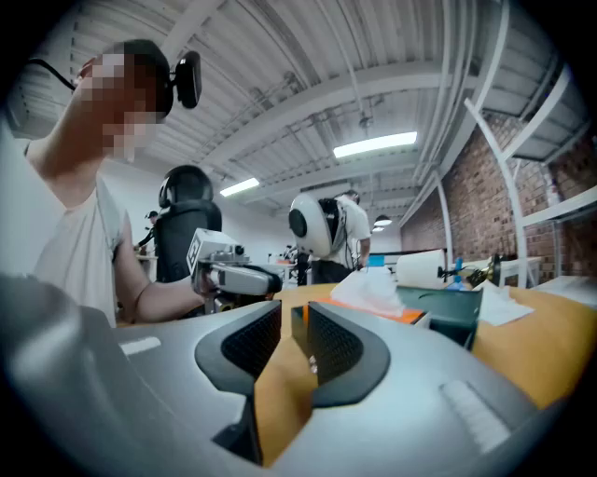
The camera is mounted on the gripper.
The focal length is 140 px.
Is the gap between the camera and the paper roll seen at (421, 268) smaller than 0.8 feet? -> No
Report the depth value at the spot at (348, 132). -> About 6.9 feet from the camera.
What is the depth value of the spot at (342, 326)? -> Somewhere near 0.2 feet.
